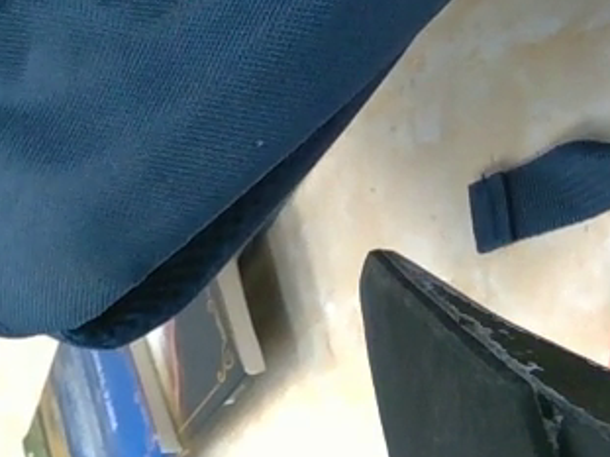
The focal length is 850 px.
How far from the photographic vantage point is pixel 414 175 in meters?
0.33

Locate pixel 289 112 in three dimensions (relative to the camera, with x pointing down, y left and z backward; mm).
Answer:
(-22, 3, -157)

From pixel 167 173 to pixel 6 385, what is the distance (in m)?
0.61

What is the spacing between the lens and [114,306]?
0.18 m

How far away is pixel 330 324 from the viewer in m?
0.36

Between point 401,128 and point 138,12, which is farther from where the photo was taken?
point 401,128

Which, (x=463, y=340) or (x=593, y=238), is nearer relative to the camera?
(x=463, y=340)

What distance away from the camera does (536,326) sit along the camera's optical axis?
275 millimetres

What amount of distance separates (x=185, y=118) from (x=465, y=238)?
168 mm

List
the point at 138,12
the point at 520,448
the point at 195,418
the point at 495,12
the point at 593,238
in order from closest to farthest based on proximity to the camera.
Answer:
the point at 520,448
the point at 138,12
the point at 593,238
the point at 495,12
the point at 195,418

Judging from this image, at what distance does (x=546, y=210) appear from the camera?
27.3cm

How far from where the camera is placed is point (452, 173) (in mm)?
310

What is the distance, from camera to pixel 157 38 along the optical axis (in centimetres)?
14.9

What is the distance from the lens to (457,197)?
306mm

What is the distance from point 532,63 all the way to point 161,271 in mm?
158

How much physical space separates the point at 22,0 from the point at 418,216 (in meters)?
0.20

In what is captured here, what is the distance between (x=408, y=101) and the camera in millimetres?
333

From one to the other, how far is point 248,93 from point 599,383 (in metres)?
0.08

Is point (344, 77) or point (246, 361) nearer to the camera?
point (344, 77)

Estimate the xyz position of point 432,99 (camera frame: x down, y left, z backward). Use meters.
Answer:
(-0.048, -0.046, -0.322)

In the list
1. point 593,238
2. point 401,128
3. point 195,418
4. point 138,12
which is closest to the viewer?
point 138,12

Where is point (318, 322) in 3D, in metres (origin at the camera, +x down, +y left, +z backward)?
(0.038, -0.004, -0.363)

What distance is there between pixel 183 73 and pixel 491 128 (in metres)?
0.17
